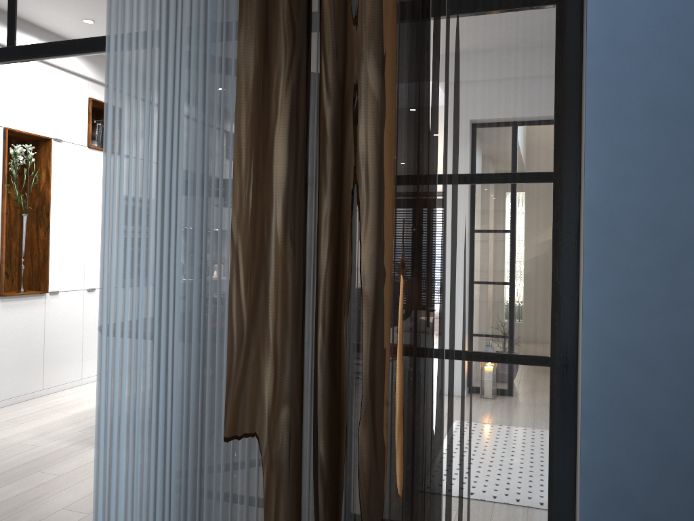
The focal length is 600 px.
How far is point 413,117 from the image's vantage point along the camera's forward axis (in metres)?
1.54

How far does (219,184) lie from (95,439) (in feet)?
2.85

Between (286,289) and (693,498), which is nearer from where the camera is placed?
(286,289)

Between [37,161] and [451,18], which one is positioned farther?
[37,161]

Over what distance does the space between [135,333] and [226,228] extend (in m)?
0.43

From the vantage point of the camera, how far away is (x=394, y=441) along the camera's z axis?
1.52m

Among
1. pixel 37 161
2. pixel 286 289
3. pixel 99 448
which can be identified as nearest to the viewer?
pixel 286 289

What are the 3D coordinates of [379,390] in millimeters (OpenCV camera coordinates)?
(82, 363, 1500)

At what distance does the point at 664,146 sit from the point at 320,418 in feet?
3.99

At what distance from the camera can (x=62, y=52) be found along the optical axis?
2212mm

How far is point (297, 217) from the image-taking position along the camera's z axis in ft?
5.10

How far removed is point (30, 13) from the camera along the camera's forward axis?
2.28 m

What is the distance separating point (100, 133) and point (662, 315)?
19.2ft

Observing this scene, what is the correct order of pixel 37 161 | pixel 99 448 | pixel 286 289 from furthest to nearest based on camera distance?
pixel 37 161
pixel 99 448
pixel 286 289

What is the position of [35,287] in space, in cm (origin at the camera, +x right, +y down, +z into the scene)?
(-290, 40, 559)

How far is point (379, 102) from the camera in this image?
153 centimetres

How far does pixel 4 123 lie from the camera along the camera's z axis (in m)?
5.12

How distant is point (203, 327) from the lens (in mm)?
1708

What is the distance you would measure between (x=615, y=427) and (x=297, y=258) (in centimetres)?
103

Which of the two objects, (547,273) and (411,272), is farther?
(547,273)

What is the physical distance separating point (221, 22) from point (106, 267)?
2.64 ft

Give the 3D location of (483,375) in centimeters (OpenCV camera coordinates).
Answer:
(39, 38, 173)

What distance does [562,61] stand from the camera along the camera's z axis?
1.66m
